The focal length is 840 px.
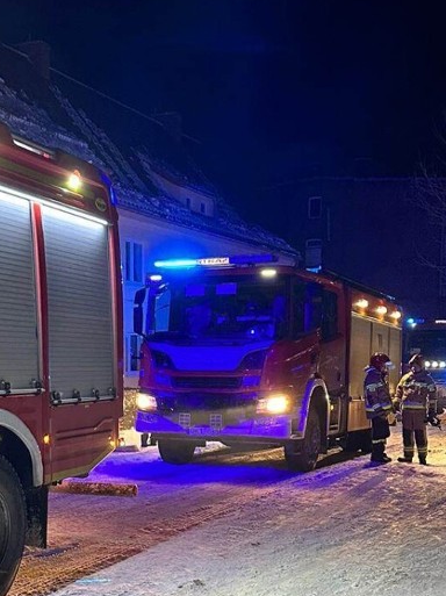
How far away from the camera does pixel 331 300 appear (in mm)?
14431

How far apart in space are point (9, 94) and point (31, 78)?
9.15ft

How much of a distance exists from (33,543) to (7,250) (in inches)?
82.3

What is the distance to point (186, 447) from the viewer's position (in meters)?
13.1

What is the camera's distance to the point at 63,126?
24755 millimetres

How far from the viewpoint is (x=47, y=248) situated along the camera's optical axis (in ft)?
20.3

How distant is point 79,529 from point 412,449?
812 cm

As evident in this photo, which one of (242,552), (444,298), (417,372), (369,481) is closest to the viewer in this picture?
(242,552)

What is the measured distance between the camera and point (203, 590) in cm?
586

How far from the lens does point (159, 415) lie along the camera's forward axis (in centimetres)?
1241

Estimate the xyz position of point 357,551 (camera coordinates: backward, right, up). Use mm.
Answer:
(-7281, 1184, -2223)

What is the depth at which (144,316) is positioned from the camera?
12.9m

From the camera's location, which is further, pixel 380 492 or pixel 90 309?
pixel 380 492

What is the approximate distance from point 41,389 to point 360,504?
5.23 metres

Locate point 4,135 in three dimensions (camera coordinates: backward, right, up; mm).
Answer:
(-5700, -1465, 1072)

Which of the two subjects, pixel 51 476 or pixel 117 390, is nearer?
pixel 51 476

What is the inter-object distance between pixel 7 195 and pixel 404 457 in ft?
34.9

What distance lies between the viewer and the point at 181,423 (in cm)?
1221

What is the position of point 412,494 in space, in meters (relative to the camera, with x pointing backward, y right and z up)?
(-10.73, 2.42, -2.51)

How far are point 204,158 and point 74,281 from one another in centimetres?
3090

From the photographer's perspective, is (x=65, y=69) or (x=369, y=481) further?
(x=65, y=69)

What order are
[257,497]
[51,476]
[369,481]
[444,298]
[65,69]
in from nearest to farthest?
[51,476], [257,497], [369,481], [65,69], [444,298]

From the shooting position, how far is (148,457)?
1449 cm
